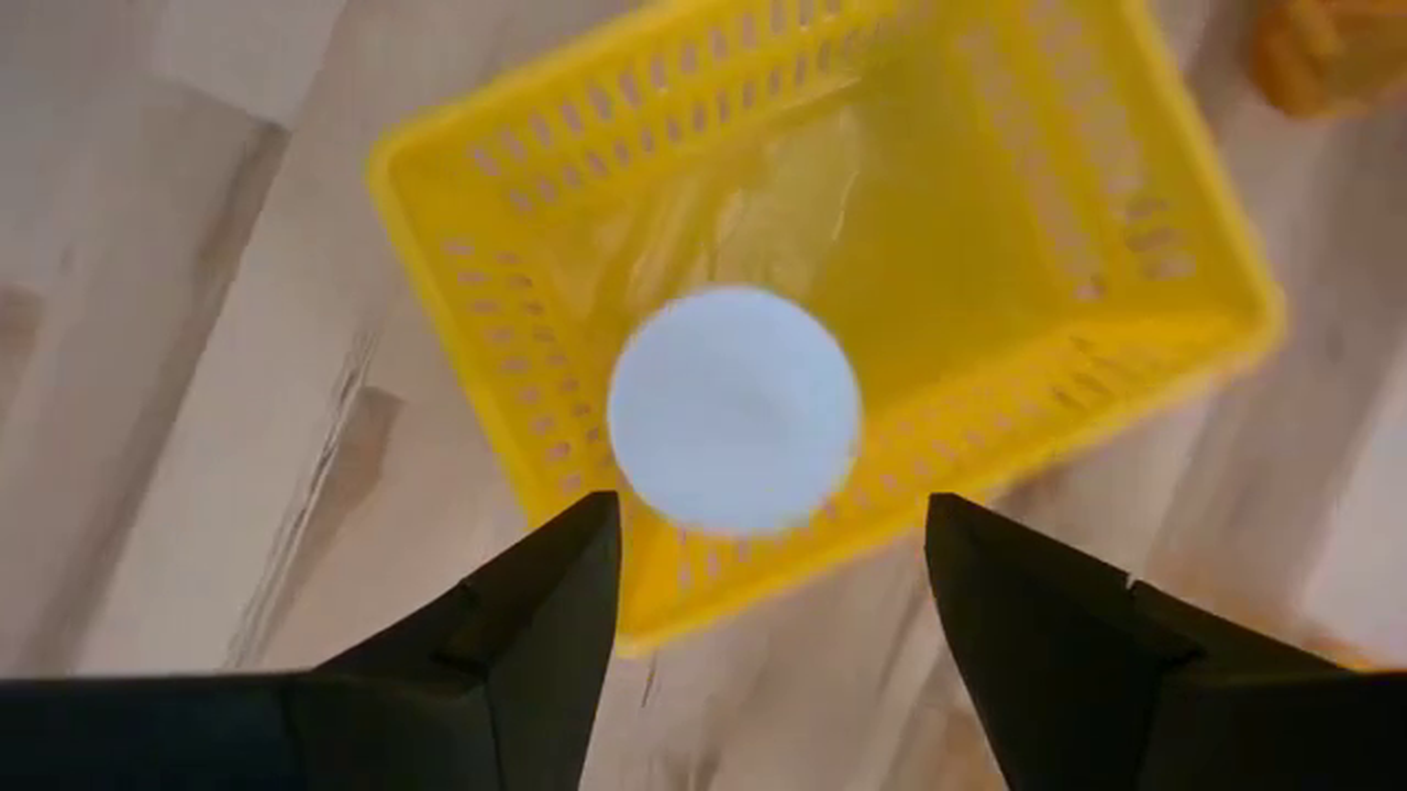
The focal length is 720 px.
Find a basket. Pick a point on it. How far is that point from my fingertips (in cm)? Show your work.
Where the fingertips would meet: pixel (787, 519), depth ≈ 10.9 cm
Basket: pixel (931, 163), depth ≈ 19.3 cm
Forward = object depth - fingertip depth = 19.3 - 10.9 = 8.4 cm
Right of the fingertips ≈ 4.7 cm
Down from the fingertips ≈ -8.2 cm
Straight-line distance = √(forward² + right² + down²) = √(8.4² + 4.7² + (-8.2)²) = 12.6 cm
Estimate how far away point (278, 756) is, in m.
0.037
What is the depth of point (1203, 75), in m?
0.195
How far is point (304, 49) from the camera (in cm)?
19.2
